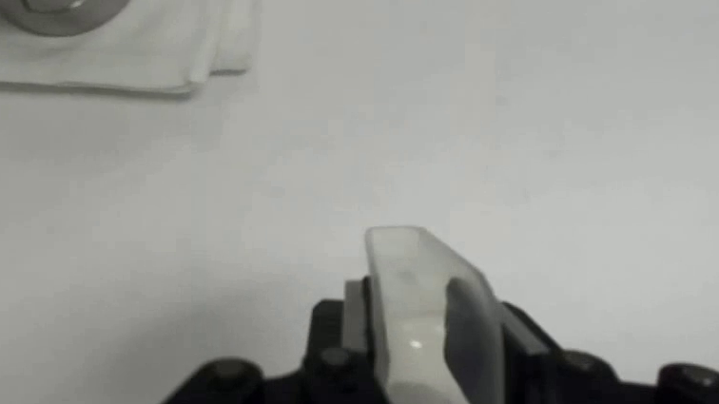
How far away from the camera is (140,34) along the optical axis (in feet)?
1.23

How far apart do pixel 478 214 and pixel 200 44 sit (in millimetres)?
173

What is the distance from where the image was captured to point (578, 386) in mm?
126

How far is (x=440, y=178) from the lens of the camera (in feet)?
1.20

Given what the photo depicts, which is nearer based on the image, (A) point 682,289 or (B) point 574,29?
(A) point 682,289

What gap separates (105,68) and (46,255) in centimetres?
10.5

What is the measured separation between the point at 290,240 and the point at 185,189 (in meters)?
0.06

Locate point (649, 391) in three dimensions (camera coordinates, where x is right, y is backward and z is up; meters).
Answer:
(0.053, -0.133, -0.035)

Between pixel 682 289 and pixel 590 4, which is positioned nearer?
pixel 682 289

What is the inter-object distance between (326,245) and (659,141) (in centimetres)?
17.7

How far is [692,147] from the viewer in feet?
1.24

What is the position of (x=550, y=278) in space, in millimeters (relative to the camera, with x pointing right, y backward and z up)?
(92, -351, -38)

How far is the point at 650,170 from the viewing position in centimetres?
37.2

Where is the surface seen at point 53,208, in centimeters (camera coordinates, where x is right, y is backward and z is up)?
(-16.0, -35.1, -0.3)

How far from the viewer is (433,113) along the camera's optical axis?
377mm

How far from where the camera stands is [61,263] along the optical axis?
34.1 cm

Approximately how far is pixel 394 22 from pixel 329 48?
0.126 ft

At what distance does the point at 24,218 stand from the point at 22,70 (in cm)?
8.2

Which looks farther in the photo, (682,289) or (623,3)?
(623,3)

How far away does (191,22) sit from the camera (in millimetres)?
380

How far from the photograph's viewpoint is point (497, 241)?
35.6 cm
